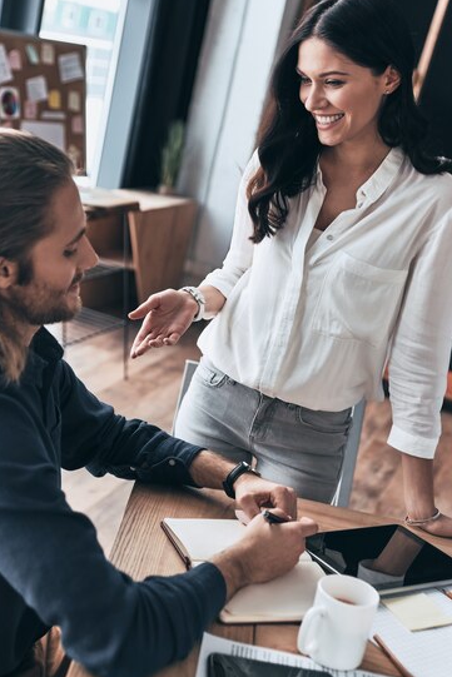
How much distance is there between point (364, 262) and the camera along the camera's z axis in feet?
5.17

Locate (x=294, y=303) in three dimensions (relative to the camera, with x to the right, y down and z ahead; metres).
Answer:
(0.13, -0.06, 1.61)

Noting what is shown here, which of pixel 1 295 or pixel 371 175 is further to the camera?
pixel 371 175

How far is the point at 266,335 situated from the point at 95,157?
3.89 meters

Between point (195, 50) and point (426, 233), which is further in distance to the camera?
point (195, 50)

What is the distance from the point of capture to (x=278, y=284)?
5.42 feet

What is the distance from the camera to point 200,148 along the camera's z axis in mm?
5599

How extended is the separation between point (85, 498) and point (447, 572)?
1809 mm

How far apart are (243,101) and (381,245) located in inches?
161

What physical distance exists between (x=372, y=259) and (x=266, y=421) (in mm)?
356

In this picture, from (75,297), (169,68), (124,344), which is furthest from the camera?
(169,68)

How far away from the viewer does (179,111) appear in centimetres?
561

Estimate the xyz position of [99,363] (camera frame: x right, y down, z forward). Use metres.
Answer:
(-0.61, 0.12, 4.25)

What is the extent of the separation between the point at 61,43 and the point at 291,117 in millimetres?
2560

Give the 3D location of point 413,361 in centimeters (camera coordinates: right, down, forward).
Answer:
(33, 4, 154)

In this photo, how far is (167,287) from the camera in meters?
5.36

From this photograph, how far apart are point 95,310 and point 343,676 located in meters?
4.20

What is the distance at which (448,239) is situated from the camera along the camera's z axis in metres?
1.50

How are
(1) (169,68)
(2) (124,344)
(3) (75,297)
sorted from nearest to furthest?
1. (3) (75,297)
2. (2) (124,344)
3. (1) (169,68)

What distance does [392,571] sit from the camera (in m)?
1.29

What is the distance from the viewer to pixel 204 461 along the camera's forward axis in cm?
146

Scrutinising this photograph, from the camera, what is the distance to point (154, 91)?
5.39m

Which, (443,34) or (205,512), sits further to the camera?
(443,34)
